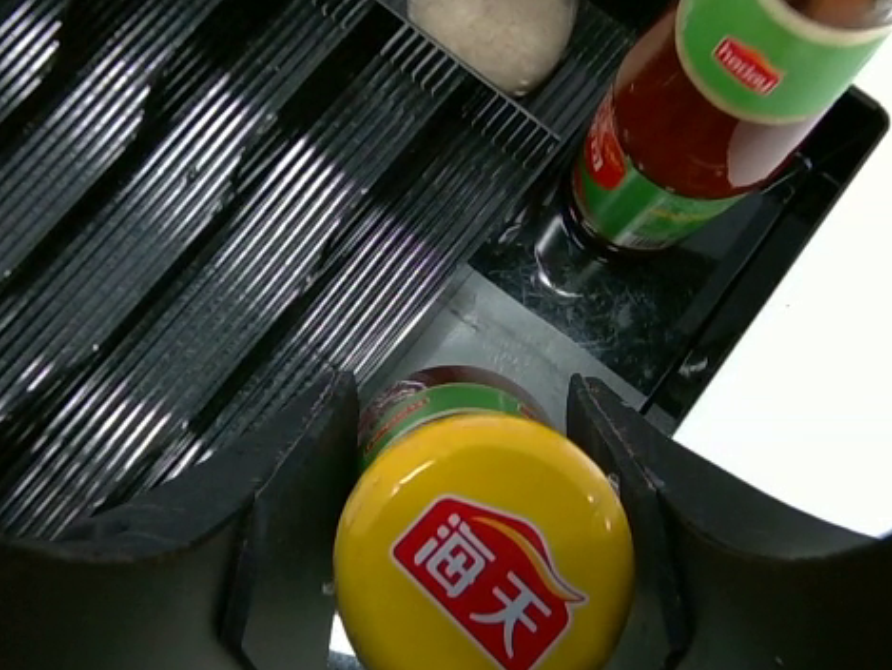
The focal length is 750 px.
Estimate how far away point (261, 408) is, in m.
0.13
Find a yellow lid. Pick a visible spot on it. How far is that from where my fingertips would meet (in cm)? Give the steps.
Where the fingertips would meet: pixel (461, 391), depth ≈ 14.9 cm
Yellow lid: pixel (482, 556), depth ≈ 7.8 cm
Ahead = object depth - fingertip depth = 7.8 - 14.9 = -7.1 cm
Right of the fingertips ≈ 0.2 cm
Down from the fingertips ≈ 0.8 cm
Total distance = √(ahead² + right² + down²) = √((-7.1)² + 0.2² + 0.8²) = 7.1 cm
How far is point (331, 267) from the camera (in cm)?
27.0
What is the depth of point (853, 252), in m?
0.29
